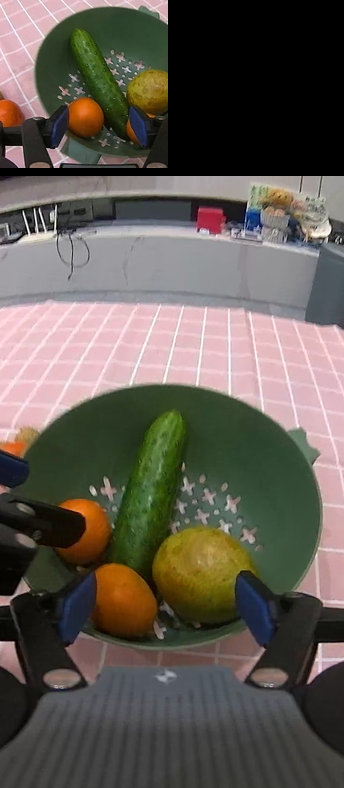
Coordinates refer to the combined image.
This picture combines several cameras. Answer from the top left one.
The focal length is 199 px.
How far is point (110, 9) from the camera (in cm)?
26.5
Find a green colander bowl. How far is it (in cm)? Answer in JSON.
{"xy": [151, 34], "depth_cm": 27.6}
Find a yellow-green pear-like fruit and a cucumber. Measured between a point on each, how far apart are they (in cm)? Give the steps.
Yellow-green pear-like fruit: at (152, 91), depth ≈ 22.1 cm
Cucumber: at (98, 79), depth ≈ 23.6 cm
Offset in the image plane ≈ 6.4 cm
Depth offset = 23.6 - 22.1 = 1.5 cm
Straight-line distance = sqrt(offset in the image plane^2 + depth offset^2) = sqrt(6.4^2 + 1.5^2) = 6.6 cm
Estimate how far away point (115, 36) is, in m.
0.29
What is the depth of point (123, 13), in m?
0.27
